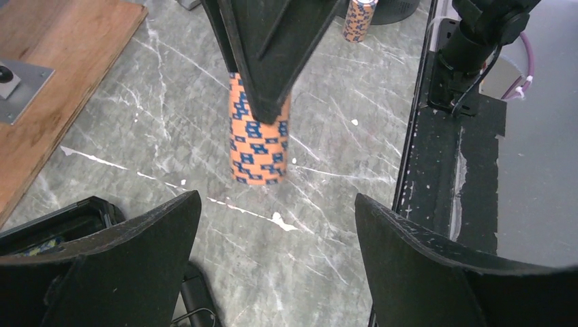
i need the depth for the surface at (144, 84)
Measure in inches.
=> That's 17.2in.
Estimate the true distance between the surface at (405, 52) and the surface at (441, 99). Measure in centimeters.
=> Approximately 10.8cm.
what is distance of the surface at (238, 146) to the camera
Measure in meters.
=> Depth: 0.182m.
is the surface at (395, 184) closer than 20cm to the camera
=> no
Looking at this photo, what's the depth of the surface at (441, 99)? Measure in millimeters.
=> 428mm, roughly.
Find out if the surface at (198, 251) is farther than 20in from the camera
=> no
